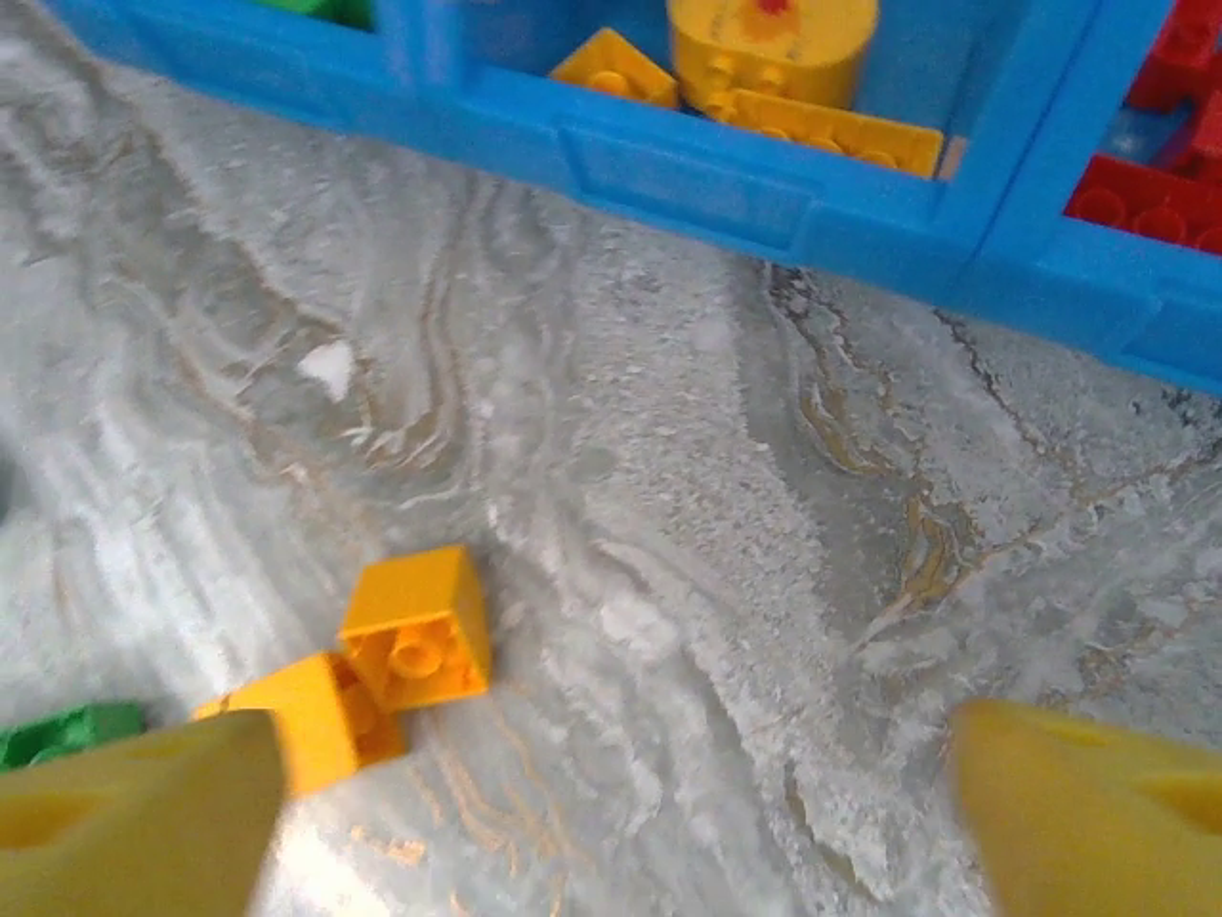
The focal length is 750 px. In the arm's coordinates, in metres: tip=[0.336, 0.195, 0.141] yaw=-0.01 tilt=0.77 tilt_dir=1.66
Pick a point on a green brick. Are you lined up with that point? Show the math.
Green brick: at (86, 726)
Where the gripper would land if lowered vertically: (666, 721)
Error right in the image ≈ -0.161 m
Error up in the image ≈ 0.001 m
Image right, in the arm's axes = (cos(yaw), sin(yaw)) = (cos(-0.01), sin(-0.01)) = (1.000, -0.010)
Image up, in the arm's axes = (-sin(yaw), cos(yaw)) = (0.010, 1.000)
Move = error right · image right + error up · image up = -0.161 · (1.000, -0.010) + 0.001 · (0.010, 1.000) = (-0.161, 0.003) m
Target = tip + move = (0.336, 0.195) + (-0.161, 0.003) = (0.175, 0.198) m
Length of the move = √((-0.161)² + 0.003²) = 0.161 m
Lined up (within 0.02 m)? 0.161 ≥ 0.02, so no
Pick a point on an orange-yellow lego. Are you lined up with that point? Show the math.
Orange-yellow lego: at (413, 635)
Where the gripper would land if lowered vertically: (666, 721)
Error right in the image ≈ -0.066 m
Error up in the image ≈ 0.023 m
Image right, in the arm's axes = (cos(yaw), sin(yaw)) = (cos(-0.01), sin(-0.01)) = (1.000, -0.010)
Image up, in the arm's axes = (-sin(yaw), cos(yaw)) = (0.010, 1.000)
Move = error right · image right + error up · image up = -0.066 · (1.000, -0.010) + 0.023 · (0.010, 1.000) = (-0.066, 0.024) m
Target = tip + move = (0.336, 0.195) + (-0.066, 0.024) = (0.270, 0.219) m
Length of the move = √((-0.066)² + 0.024²) = 0.070 m
Lined up (within 0.02 m)? 0.070 ≥ 0.02, so no
